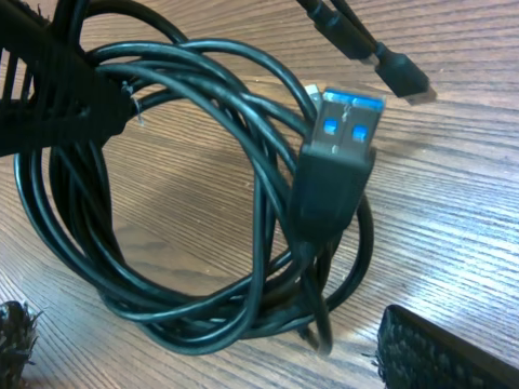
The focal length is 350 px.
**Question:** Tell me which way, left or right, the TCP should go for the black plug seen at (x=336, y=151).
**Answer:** right

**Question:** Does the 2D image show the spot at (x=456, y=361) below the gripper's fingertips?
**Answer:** yes

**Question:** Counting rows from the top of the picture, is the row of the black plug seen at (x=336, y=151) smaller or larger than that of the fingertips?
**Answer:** smaller

